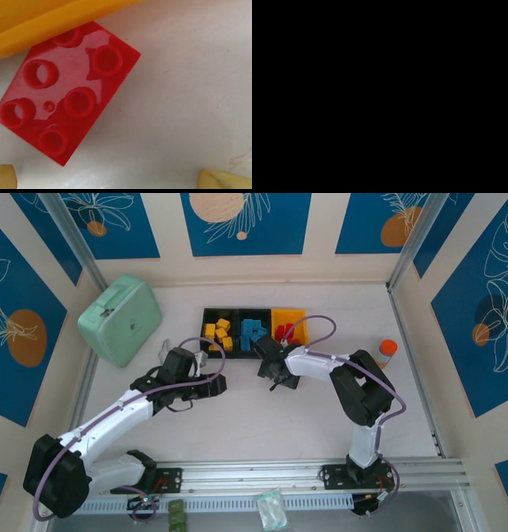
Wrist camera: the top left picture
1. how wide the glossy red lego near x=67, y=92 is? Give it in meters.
~0.03 m
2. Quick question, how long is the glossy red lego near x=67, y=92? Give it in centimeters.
~5 cm
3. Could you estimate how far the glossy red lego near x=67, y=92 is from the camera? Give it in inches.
~3 in
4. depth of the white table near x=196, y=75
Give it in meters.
~0.09 m
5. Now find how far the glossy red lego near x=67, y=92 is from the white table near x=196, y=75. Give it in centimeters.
~5 cm
